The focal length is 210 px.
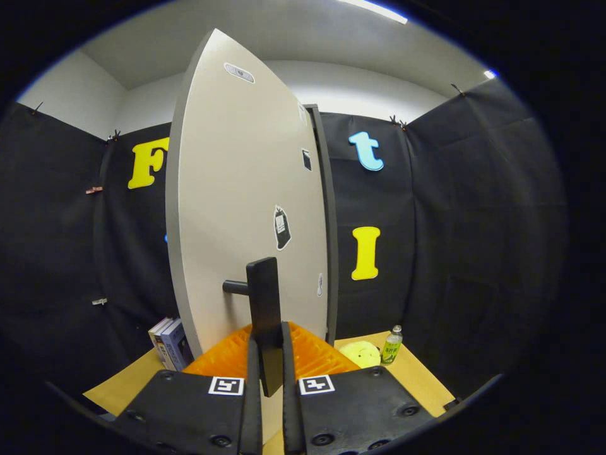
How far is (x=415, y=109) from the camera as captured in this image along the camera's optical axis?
92.8cm

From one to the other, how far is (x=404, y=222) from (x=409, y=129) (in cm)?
57.3

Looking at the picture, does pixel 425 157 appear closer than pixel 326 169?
No

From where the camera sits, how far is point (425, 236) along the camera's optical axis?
32.42 inches

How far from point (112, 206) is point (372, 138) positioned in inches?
53.66

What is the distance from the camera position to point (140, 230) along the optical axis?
0.744m

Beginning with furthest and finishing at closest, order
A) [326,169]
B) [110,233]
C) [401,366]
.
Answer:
[110,233] → [401,366] → [326,169]

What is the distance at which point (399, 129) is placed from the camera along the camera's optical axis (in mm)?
891

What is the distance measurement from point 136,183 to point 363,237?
1.122m

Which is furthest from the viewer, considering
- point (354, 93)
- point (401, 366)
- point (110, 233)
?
point (354, 93)

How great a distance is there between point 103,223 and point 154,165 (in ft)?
1.440

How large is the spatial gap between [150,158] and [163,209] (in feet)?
1.096

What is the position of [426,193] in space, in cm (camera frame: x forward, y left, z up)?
(82.4, -57.6, 18.4)

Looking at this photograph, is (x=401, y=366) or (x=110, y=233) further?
(x=110, y=233)

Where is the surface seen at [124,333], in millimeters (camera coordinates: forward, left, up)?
(601, 869, -616)

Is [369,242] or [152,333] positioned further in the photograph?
[369,242]

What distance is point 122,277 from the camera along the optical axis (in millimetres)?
675

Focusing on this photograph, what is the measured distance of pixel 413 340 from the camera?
0.747 m

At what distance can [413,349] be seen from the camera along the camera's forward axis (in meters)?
0.723

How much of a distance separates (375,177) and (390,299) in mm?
641

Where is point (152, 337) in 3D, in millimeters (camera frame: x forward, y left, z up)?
(432, 460, -400)

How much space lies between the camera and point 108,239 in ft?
2.227

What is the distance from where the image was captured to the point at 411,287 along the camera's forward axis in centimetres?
85.8
